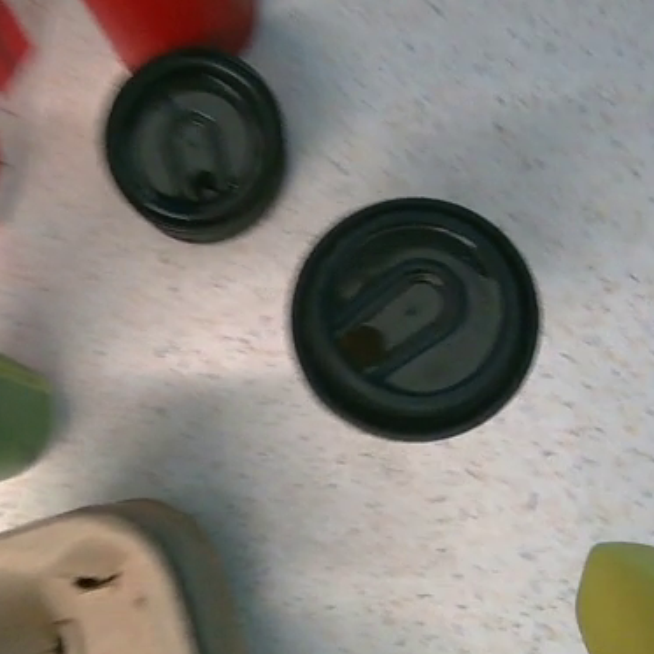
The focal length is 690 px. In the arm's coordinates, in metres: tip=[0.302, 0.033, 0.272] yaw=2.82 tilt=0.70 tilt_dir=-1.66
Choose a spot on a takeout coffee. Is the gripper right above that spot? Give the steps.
Takeout coffee: pixel (414, 318)
Where the gripper would land: (339, 502)
Gap right in the image ≈ 0.035 m
Gap up in the image ≈ 0.066 m
Image right, in the arm's axes = (cos(yaw), sin(yaw)) = (cos(2.82), sin(2.82)) = (-0.949, 0.316)
Image up, in the arm's axes = (-sin(yaw), cos(yaw)) = (-0.316, -0.949)
Move = gap right · image right + gap up · image up = 0.035 · (-0.949, 0.316) + 0.066 · (-0.316, -0.949) = (-0.054, -0.052) m
Goal = tip + move = (0.302, 0.033) + (-0.054, -0.052) = (0.248, -0.019) m
Distance to move = √((-0.054)² + (-0.052)²) = 0.075 m
Lined up (within 0.02 m)? 0.075 ≥ 0.02, so no
